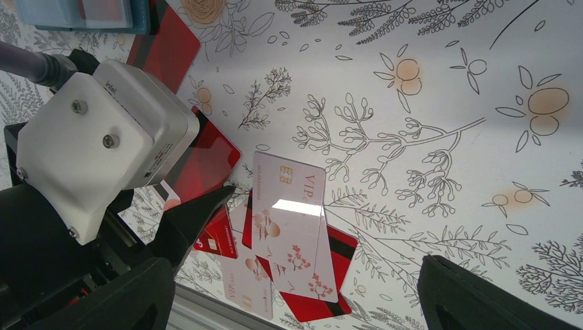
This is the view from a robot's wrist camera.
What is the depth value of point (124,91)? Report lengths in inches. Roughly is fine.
I'd say 4 in.
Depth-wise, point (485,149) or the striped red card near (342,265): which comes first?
Pretty sure it's point (485,149).
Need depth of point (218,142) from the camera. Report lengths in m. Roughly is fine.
0.22 m from the camera.
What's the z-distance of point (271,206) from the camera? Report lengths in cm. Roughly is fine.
21 cm or so.
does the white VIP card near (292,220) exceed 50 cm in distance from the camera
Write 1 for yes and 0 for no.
0
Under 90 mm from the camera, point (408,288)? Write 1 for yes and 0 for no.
0
